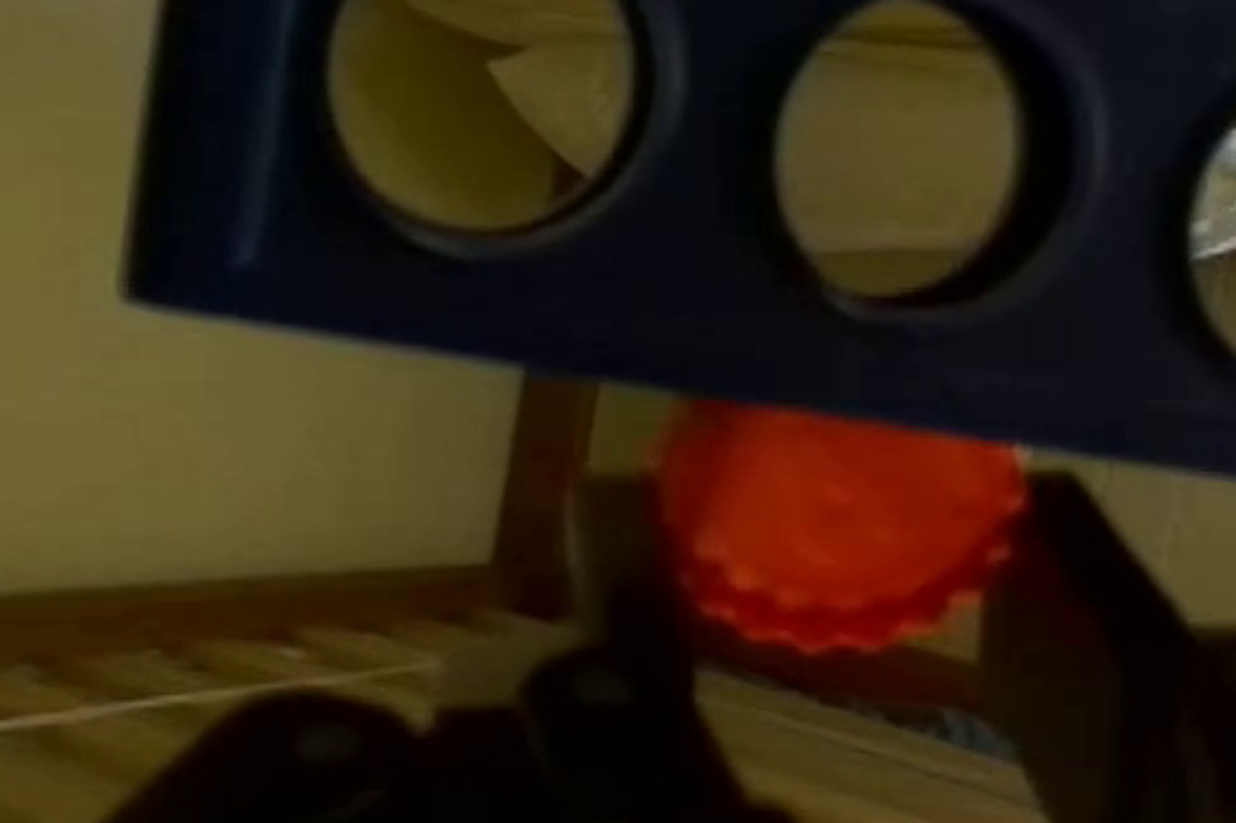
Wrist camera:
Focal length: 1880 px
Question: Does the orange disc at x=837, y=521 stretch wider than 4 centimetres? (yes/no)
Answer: no

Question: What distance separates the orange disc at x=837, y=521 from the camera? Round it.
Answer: 16 centimetres

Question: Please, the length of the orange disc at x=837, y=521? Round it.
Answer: 3 centimetres

